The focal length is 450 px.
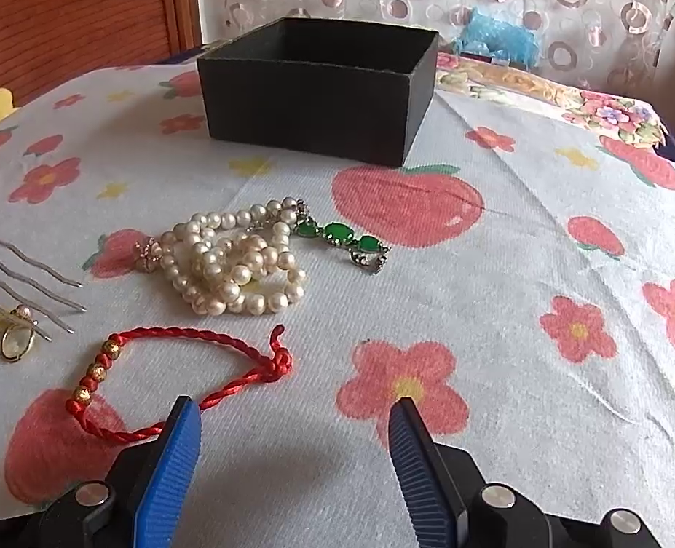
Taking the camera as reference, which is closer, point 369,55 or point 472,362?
point 472,362

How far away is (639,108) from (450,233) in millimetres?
1337

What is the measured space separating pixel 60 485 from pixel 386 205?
0.19 meters

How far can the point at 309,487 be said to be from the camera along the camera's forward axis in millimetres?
122

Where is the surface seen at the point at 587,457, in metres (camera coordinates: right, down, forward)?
(0.087, 0.061, 0.127)

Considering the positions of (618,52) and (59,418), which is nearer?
(59,418)

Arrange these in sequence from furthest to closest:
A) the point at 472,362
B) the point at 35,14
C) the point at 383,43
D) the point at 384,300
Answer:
the point at 35,14 > the point at 383,43 > the point at 384,300 > the point at 472,362

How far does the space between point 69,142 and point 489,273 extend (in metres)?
0.31

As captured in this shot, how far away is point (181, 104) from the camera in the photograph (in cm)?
33.2

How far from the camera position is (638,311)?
0.579 feet

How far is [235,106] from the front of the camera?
25.6 cm

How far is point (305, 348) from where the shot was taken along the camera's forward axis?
0.16 meters

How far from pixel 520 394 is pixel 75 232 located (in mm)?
223

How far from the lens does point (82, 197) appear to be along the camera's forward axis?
23.3 centimetres

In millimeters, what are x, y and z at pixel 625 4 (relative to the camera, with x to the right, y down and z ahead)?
(1301, -1199, 1410)

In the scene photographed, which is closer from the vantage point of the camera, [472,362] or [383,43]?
[472,362]

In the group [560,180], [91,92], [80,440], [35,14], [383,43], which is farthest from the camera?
[35,14]

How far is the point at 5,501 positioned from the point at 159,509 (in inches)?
3.33

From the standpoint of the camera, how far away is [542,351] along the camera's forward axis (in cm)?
16.0

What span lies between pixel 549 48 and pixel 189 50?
5.094 feet

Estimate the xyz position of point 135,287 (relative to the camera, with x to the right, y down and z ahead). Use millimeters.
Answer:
(-86, 5, 180)

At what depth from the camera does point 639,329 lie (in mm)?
169

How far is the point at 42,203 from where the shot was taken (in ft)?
0.76
